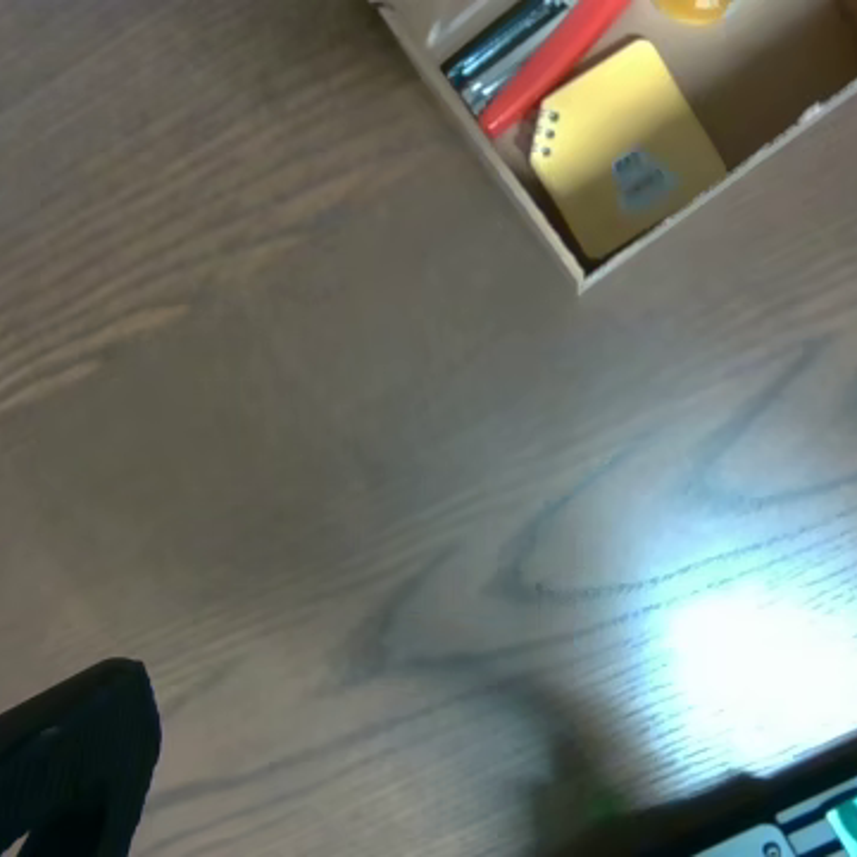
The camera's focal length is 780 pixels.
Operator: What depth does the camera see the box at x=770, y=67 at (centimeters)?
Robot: 37.6cm
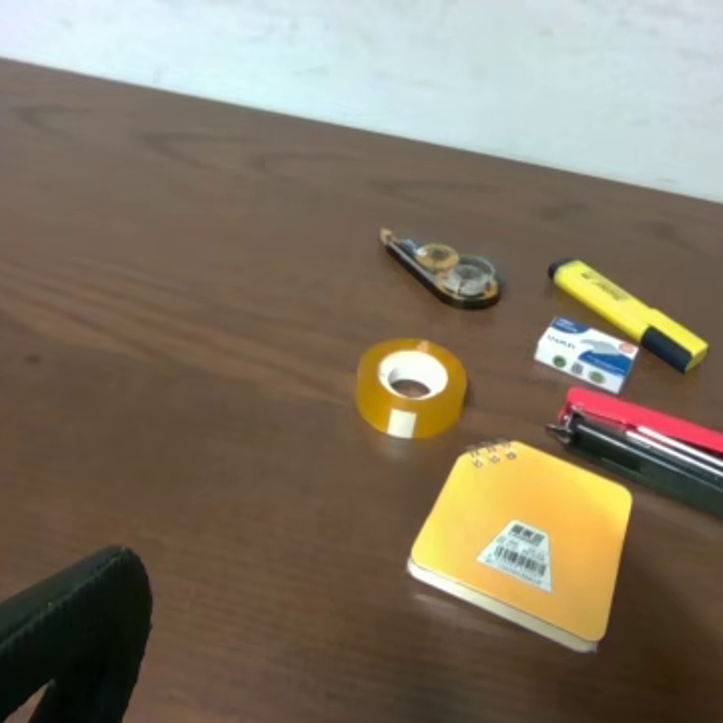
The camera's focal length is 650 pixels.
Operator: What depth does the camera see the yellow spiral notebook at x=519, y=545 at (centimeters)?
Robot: 26.6cm
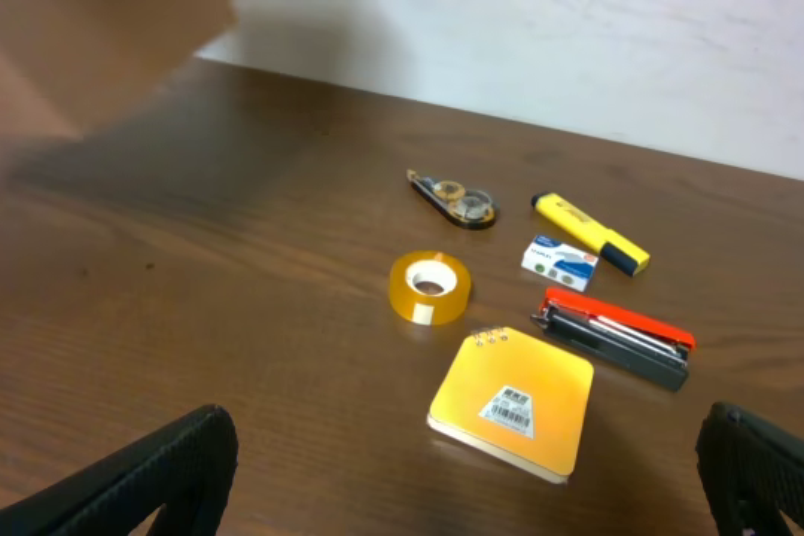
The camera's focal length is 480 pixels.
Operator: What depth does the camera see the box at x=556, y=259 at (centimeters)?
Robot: 36.8cm
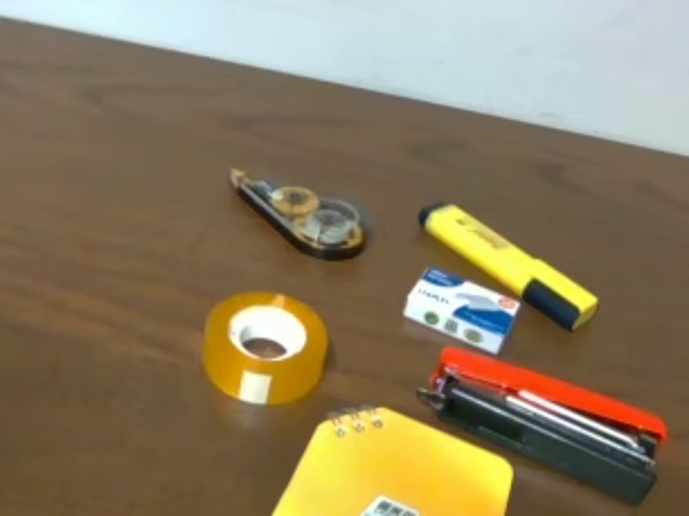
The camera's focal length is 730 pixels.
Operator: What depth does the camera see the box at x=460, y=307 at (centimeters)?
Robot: 36.7cm
